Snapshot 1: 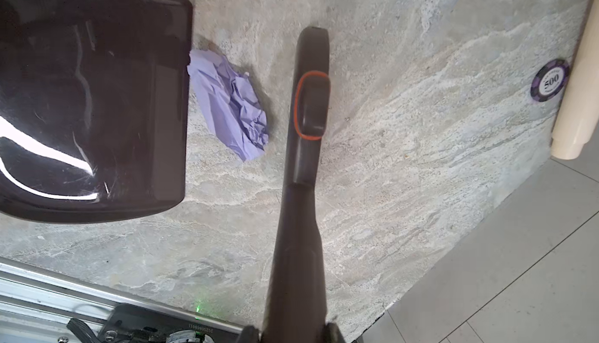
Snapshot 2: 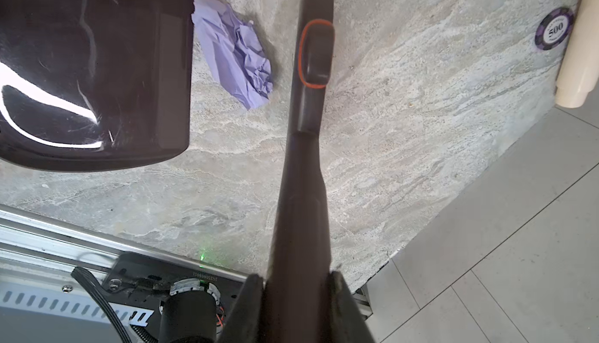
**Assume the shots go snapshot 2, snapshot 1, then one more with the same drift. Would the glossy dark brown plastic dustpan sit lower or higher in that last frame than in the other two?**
lower

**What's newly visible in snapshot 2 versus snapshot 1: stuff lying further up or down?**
down

